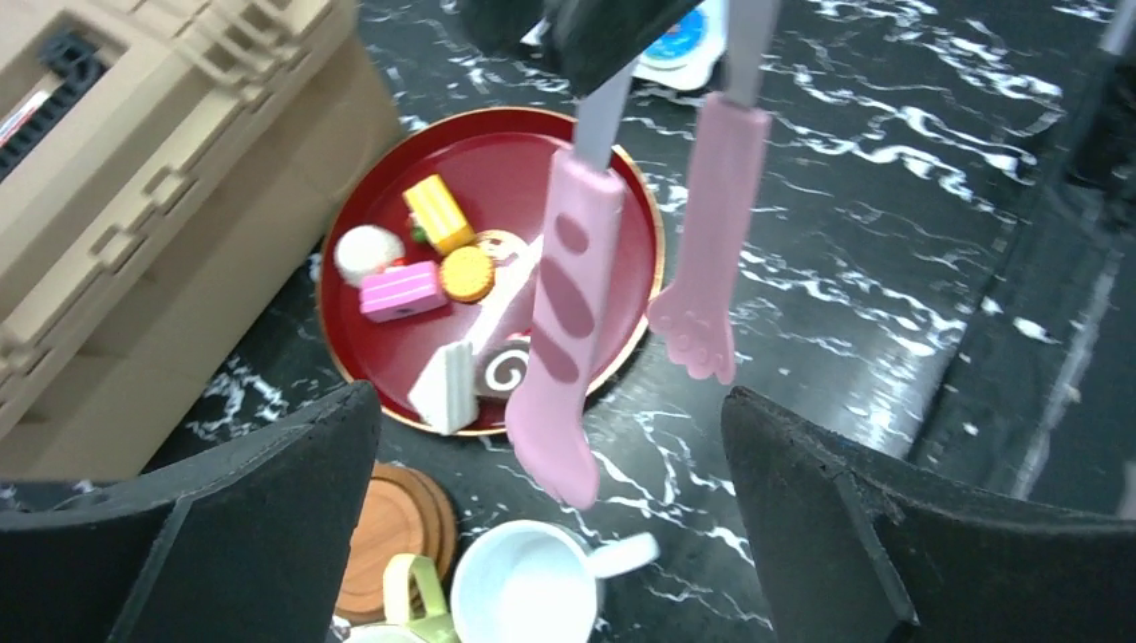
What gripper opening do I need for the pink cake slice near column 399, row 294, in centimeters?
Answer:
Just about 4.0 centimeters.
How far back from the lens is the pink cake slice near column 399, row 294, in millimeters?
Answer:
It's about 483 millimeters away.
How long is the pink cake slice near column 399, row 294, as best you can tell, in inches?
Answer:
It's 2.8 inches long.
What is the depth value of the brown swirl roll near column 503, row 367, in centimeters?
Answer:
Somewhere near 44.3 centimeters.
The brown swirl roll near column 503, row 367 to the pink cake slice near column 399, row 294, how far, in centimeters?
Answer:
Best guess: 11.5 centimeters.
